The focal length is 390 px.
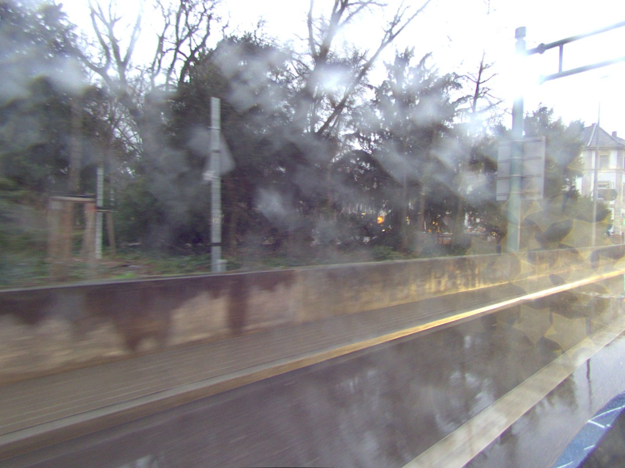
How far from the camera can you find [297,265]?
7.75 metres

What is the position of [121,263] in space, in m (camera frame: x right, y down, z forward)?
(-4.73, 0.70, 9.35)

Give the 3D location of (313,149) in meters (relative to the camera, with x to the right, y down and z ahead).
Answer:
(0.00, -2.21, 10.57)

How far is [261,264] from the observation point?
798cm

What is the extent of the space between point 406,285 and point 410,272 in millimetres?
250

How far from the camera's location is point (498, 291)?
894cm

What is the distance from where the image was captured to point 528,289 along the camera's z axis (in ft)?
31.3

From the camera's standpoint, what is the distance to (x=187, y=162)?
29.4 feet

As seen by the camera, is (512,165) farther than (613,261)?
No

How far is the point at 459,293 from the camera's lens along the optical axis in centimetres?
852

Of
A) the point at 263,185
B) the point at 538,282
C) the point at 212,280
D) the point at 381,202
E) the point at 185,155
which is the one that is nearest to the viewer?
the point at 212,280

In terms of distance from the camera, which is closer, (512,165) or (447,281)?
(447,281)

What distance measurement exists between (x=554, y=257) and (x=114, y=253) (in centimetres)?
1403

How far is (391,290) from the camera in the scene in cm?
702

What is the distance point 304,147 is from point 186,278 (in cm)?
441

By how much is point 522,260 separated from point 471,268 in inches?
126

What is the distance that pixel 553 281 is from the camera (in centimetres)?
1117

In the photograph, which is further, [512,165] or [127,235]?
[512,165]

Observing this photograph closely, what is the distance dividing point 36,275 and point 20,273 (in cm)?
23

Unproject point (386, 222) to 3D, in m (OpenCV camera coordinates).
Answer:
(3.37, -0.53, 17.89)

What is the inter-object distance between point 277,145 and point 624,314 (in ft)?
23.3

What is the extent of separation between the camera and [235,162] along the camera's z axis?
25.7 feet

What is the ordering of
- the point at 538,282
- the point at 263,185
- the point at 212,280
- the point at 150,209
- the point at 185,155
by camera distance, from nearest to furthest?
the point at 212,280 → the point at 263,185 → the point at 185,155 → the point at 538,282 → the point at 150,209
